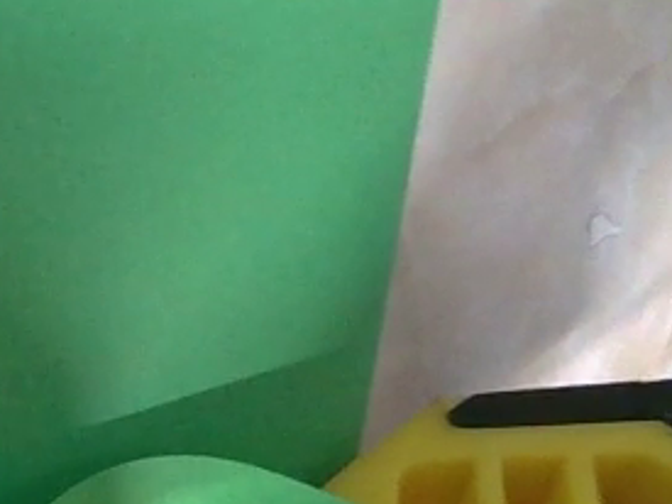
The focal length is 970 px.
[request] Does the surface at (37, 91) appear deeper in the image than the surface at (485, 289)?
[reply] Nope
[request] Which one is farther, camera-wise: the surface at (599, 431) or the surface at (656, 211)? Tell me briefly.
[reply] The surface at (656, 211) is farther.
[request] Compute the depth of the surface at (292, 170) in camera coordinates. Round it. Tell me briefly.
[reply] About 4 inches.
[request] Need depth of the surface at (560, 338) from the camera. Round it. Tell me briefly.
[reply] Depth: 8 inches.
[request] what is distance of the surface at (182, 346) to the camera
Round it. Tell me briefly.
[reply] 4 inches.
[request] Quick check: how far is the surface at (485, 289) from the surface at (182, 346)? Round it. Tell me briefly.
[reply] Around 3 inches, point to point.
